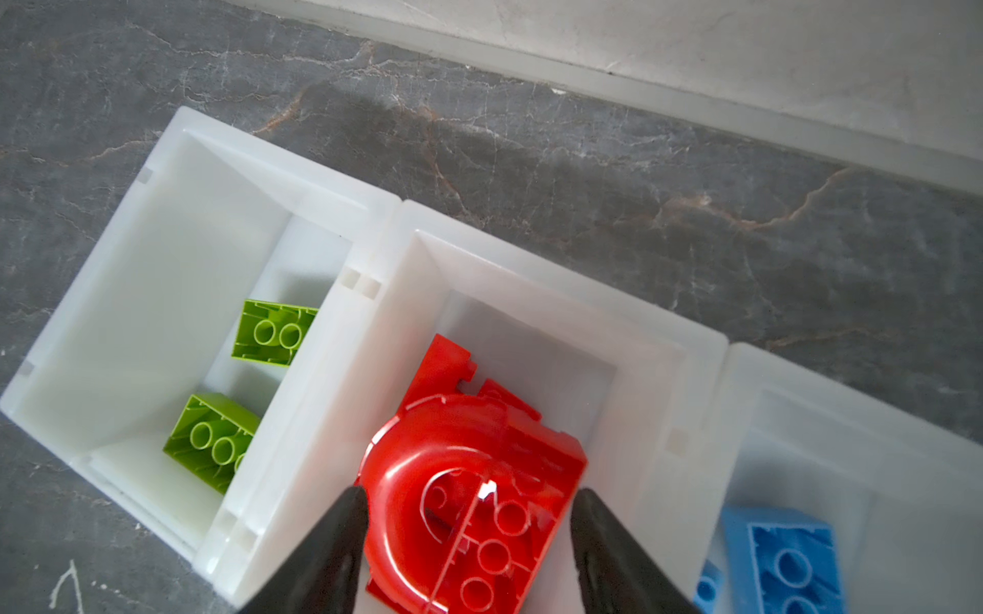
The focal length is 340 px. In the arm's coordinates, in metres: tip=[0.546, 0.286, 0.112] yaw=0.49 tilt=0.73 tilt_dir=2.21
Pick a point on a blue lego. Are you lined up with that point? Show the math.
Blue lego: pixel (780, 544)
Spot straight below the gripper: (478, 478)
Gap right in the picture: about 0.121 m
Gap up in the picture: about -0.028 m
Picture right, in the arm's axes = (cos(yaw), sin(yaw)) = (cos(0.49), sin(0.49)) = (0.882, 0.471)
Picture up, in the arm's axes = (-sin(yaw), cos(yaw)) = (-0.471, 0.882)
Move = gap right * picture right + gap up * picture up = 0.121 * (0.882, 0.471) + (-0.028) * (-0.471, 0.882) = (0.120, 0.032) m
Target = tip + move = (0.546, 0.286) + (0.120, 0.032) = (0.666, 0.318) m
Length of the move = sqrt(0.120^2 + 0.032^2) = 0.124 m
Lined up (within 0.02 m)? 0.124 >= 0.02, so no
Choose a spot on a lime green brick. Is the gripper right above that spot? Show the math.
Lime green brick: pixel (216, 427)
Spot straight below the gripper: (478, 478)
Gap right in the picture: about -0.145 m
Gap up in the picture: about 0.013 m
Picture right, in the arm's axes = (cos(yaw), sin(yaw)) = (cos(0.49), sin(0.49)) = (0.882, 0.471)
Picture up, in the arm's axes = (-sin(yaw), cos(yaw)) = (-0.471, 0.882)
Move = gap right * picture right + gap up * picture up = -0.145 * (0.882, 0.471) + 0.013 * (-0.471, 0.882) = (-0.134, -0.057) m
Target = tip + move = (0.546, 0.286) + (-0.134, -0.057) = (0.412, 0.229) m
Length of the move = sqrt((-0.134)^2 + (-0.057)^2) = 0.146 m
Lined up (within 0.02 m)? 0.146 >= 0.02, so no
